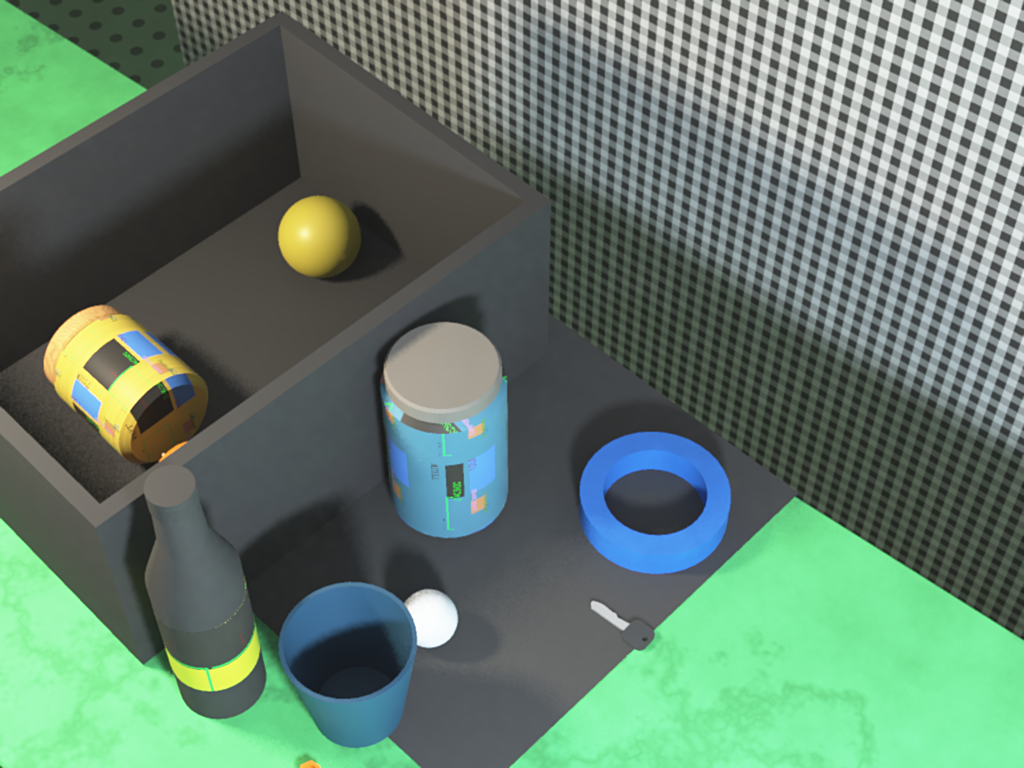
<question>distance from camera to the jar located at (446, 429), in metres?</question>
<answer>1.14 m.</answer>
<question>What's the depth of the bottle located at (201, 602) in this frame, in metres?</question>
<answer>1.05 m.</answer>
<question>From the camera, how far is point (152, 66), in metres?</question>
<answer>2.52 m.</answer>
